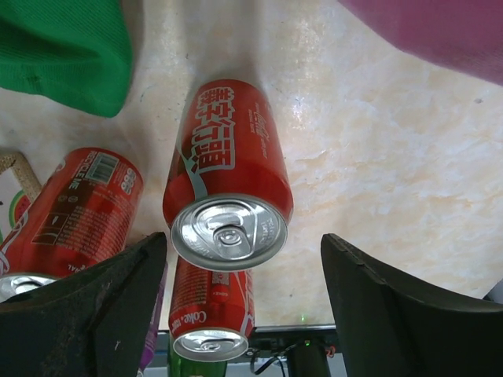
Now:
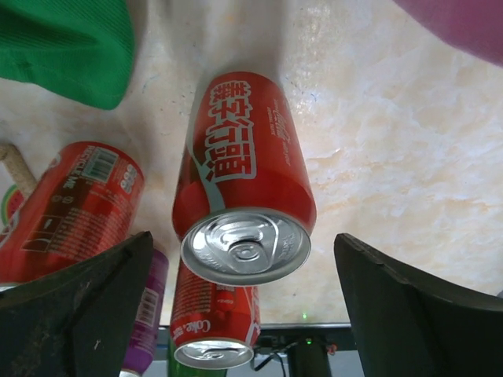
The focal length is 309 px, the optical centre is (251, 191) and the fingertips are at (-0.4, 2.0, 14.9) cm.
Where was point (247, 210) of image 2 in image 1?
[227, 196]
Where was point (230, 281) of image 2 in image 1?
[218, 267]
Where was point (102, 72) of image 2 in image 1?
[104, 83]
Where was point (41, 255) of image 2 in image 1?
[49, 247]
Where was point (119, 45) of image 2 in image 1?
[118, 57]
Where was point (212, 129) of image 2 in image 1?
[198, 129]
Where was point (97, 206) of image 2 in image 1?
[100, 205]
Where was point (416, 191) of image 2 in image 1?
[401, 189]
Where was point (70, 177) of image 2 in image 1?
[74, 179]
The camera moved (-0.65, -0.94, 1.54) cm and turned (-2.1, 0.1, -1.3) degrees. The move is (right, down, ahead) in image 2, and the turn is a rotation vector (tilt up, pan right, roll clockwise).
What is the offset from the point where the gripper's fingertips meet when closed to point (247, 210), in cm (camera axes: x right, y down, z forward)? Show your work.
In image 1: (227, 196)
Lens distortion: small
With the camera's turn undone = (227, 196) rotated by (2.1, -0.1, 1.3) degrees = (226, 184)
Parallax in y = 184 - 210 = -26 px
Pixels from centre = 184 - 191 = -7 px
Depth = (focal length × move down - pixels from centre × move ahead) / parallax = (309 × (-0.94) - (-7) × 1.54) / (-26) = (-290.46 - (-10.78)) / (-26) = -279.68 / (-26) = 10.8 cm
Right of the camera = (x - centre x) × depth / focal length = (247 - 251) × 10.8 / 309 = -0.1 cm
Down from the camera = (y - centre y) × depth / focal length = (210 - 191) × 10.8 / 309 = 0.7 cm
From the fingertips = (right, down, depth) - fingertips = (-0.1, 0.7, 10.8) - (-0.4, 2.0, 14.9) = (0.3, -1.3, -4.1) cm
Between the fingers? no
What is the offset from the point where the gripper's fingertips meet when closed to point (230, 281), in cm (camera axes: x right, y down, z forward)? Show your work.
In image 1: (218, 267)
Lens distortion: small
With the camera's turn undone = (218, 267) rotated by (2.1, -0.1, 1.3) degrees = (216, 254)
Parallax in y = 254 - 281 = -27 px
Pixels from centre = 254 - 191 = 63 px
Depth = (focal length × move down - pixels from centre × move ahead) / parallax = (309 × (-0.94) - 63 × 1.54) / (-27) = (-290.46 - 97.02) / (-27) = -387.48 / (-27) = 14.4 cm
Right of the camera = (x - centre x) × depth / focal length = (230 - 251) × 14.4 / 309 = -1.0 cm
Down from the camera = (y - centre y) × depth / focal length = (281 - 191) × 14.4 / 309 = 4.2 cm
From the fingertips = (right, down, depth) - fingertips = (-1.0, 4.2, 14.4) - (-0.4, 2.0, 14.9) = (-0.6, 2.2, -0.5) cm
Between the fingers? yes
